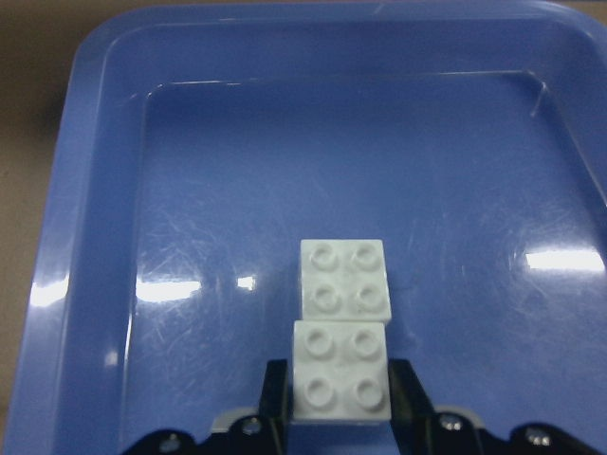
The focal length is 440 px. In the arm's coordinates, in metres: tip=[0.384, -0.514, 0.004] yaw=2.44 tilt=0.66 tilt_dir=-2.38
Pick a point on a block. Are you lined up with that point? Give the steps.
Block: at (340, 359)
Going straight down, the gripper lands at: (337, 386)
Gap right in the picture ≈ -0.002 m
Gap up in the picture ≈ 0.005 m
Picture right, in the arm's axes = (cos(yaw), sin(yaw)) = (cos(2.44), sin(2.44)) = (-0.764, 0.645)
Picture up, in the arm's axes = (-sin(yaw), cos(yaw)) = (-0.645, -0.764)
Move = gap right · picture right + gap up · picture up = -0.002 · (-0.764, 0.645) + 0.005 · (-0.645, -0.764) = (-0.002, -0.005) m
New position = tip + move = (0.384, -0.514) + (-0.002, -0.005) = (0.382, -0.519) m
Distance to move = √((-0.002)² + (-0.005)²) = 0.005 m
Lined up (within 0.02 m)? 0.005 < 0.02, so yes
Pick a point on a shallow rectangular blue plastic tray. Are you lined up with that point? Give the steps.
Shallow rectangular blue plastic tray: at (234, 132)
Going straight down, the gripper lands at: (337, 386)
Gap right in the picture ≈ -0.045 m
Gap up in the picture ≈ 0.122 m
Picture right, in the arm's axes = (cos(yaw), sin(yaw)) = (cos(2.44), sin(2.44)) = (-0.764, 0.645)
Picture up, in the arm's axes = (-sin(yaw), cos(yaw)) = (-0.645, -0.764)
Move = gap right · picture right + gap up · picture up = -0.045 · (-0.764, 0.645) + 0.122 · (-0.645, -0.764) = (-0.044, -0.122) m
New position = tip + move = (0.384, -0.514) + (-0.044, -0.122) = (0.340, -0.636) m
Distance to move = √((-0.044)² + (-0.122)²) = 0.130 m
Lined up (within 0.02 m)? 0.130 ≥ 0.02, so no
